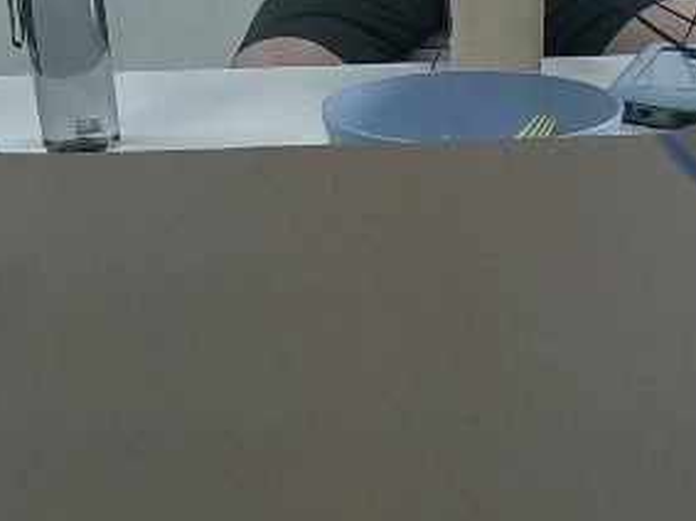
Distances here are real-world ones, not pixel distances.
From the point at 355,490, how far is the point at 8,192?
0.339m

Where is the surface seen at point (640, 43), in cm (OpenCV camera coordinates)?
(35.2, -26.1, 138.6)

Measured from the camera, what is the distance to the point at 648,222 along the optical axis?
0.531 metres

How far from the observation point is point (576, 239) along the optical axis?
0.515 metres

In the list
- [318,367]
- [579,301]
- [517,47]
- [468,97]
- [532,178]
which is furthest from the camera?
[517,47]

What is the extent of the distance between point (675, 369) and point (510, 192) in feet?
0.650

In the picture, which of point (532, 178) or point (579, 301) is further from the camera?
point (532, 178)

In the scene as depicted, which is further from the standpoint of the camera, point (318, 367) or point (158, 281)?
point (158, 281)

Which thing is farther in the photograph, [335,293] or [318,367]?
[335,293]

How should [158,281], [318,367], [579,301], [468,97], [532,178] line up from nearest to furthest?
[318,367] → [579,301] → [158,281] → [532,178] → [468,97]

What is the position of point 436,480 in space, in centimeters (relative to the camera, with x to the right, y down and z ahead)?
(2.6, 6.6, 33.6)

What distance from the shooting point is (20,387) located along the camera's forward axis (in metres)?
0.402

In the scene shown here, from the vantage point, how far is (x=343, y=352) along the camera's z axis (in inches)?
16.41

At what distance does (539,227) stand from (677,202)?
77 mm

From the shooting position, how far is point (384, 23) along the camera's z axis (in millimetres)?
1507

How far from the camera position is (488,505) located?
1.059ft

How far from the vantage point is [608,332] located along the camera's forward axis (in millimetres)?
423

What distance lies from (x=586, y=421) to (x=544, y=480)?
0.039 meters

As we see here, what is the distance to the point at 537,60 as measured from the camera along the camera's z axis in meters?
1.241

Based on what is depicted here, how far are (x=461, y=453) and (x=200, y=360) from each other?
11.3 cm

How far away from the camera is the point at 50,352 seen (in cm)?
42.6

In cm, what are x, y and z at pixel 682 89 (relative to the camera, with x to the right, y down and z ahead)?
(30.7, -15.6, 105.4)

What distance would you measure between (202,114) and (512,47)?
0.343 meters
